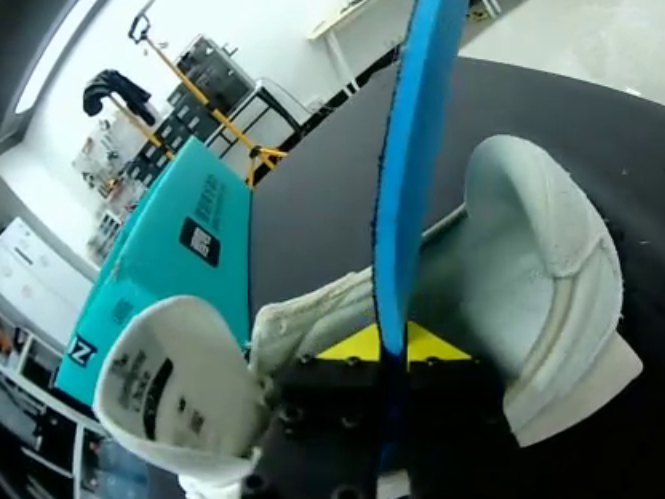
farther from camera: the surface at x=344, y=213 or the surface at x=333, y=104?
The surface at x=333, y=104.
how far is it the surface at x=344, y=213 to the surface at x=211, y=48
8.1 ft.
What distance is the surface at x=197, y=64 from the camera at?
7.0 ft.
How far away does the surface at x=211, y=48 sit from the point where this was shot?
6.9 ft.
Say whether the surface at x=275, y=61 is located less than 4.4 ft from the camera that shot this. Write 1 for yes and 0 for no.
0
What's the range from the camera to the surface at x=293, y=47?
8.2 ft.
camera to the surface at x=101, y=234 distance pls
9.6 ft.
